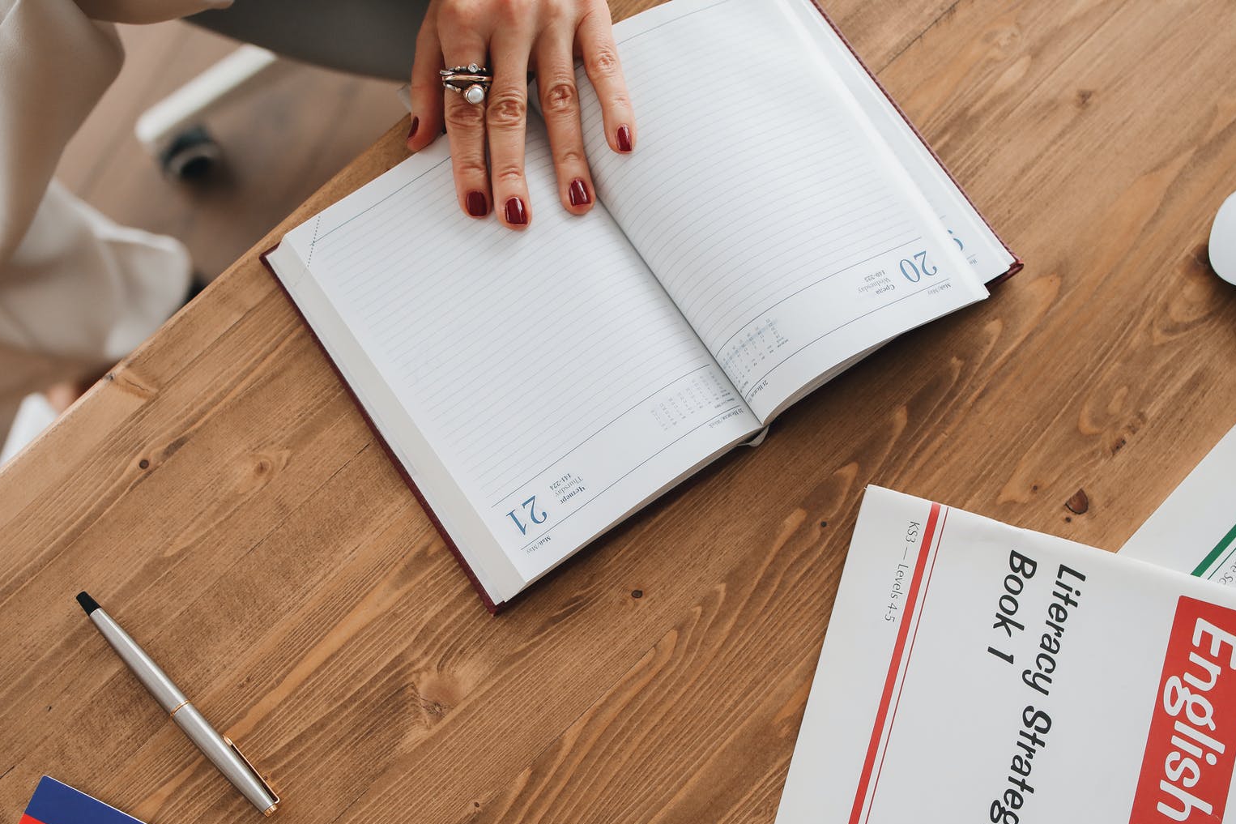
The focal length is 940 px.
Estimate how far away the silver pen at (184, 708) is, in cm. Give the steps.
Opposite edges: (77, 597), (274, 811)
Actual size across the line of sight ≈ 17.5 cm
Size in the image = √((274 - 77)² + (811 - 597)²) = 291 px
Depth = focal length × actual size / size in the image = 940 × 17.5 / 291 = 56.5 cm
